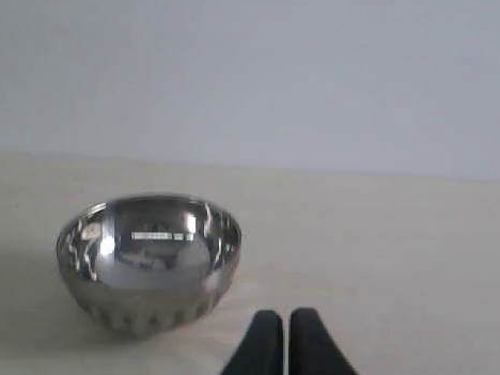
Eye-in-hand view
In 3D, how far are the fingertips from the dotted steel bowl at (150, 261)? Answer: 35.8 centimetres
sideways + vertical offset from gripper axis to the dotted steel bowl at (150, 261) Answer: 11.7 centimetres left / 13.2 centimetres down
